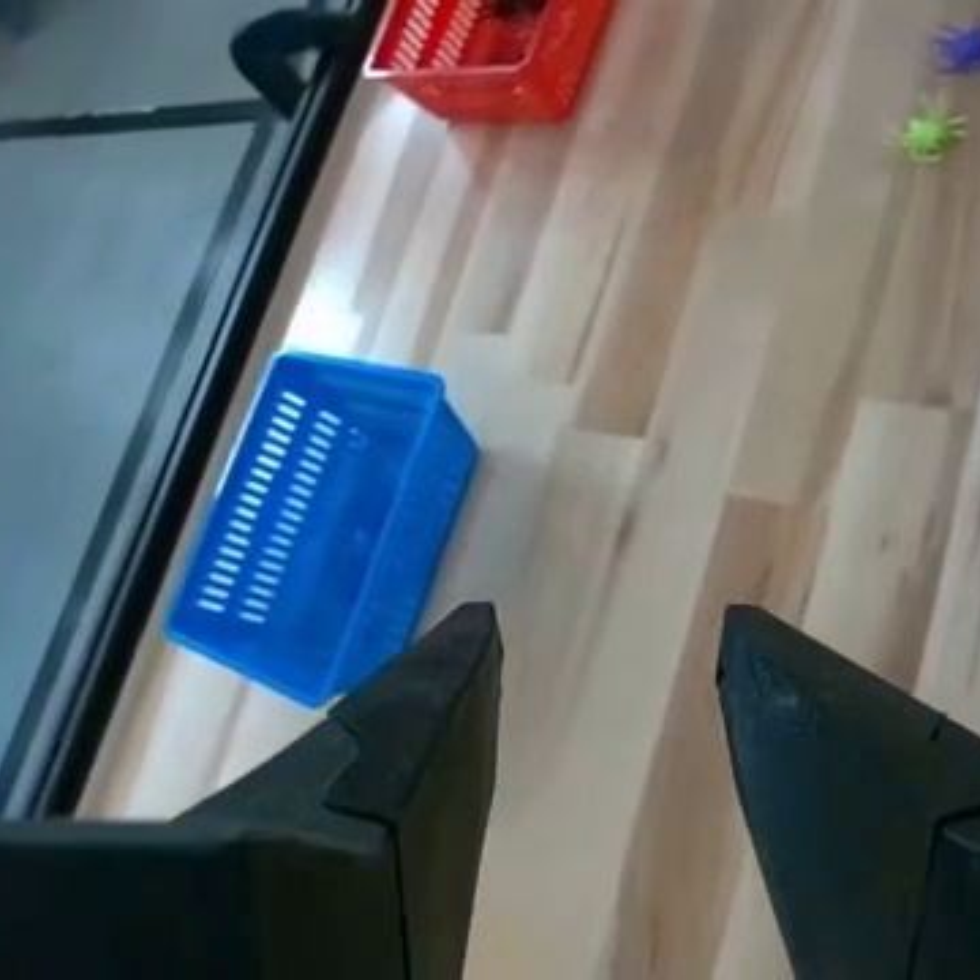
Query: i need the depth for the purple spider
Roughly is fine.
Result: It's about 38 cm away.
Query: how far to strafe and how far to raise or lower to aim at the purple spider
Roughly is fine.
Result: It needs 18 cm right and 11 cm up.
